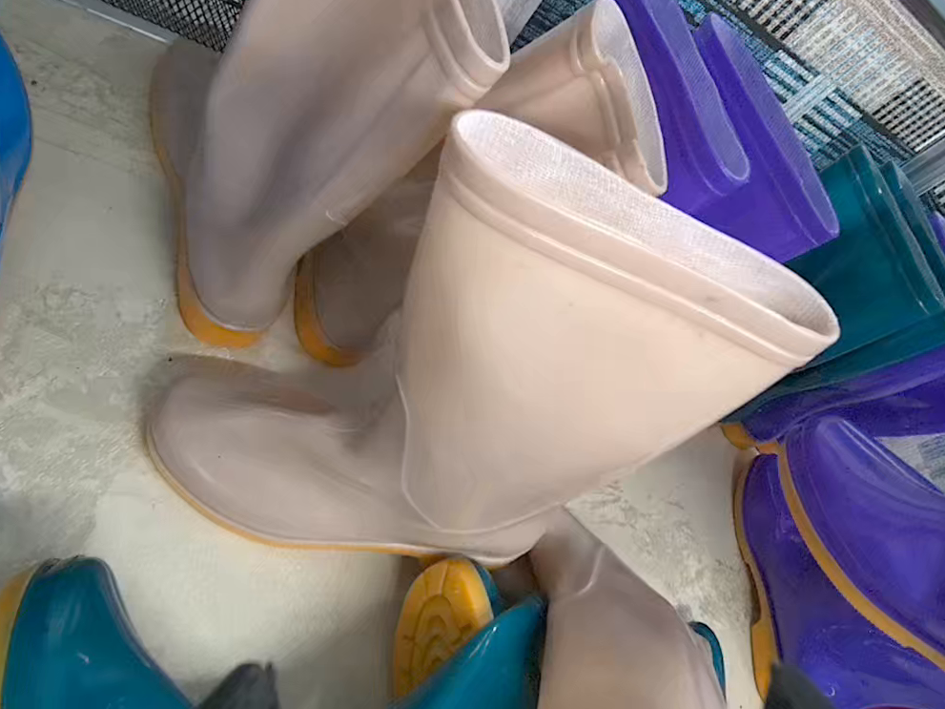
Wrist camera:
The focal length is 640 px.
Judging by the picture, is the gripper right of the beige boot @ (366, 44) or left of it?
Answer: right
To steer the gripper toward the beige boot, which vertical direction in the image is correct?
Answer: up
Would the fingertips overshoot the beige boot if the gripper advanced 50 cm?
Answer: yes
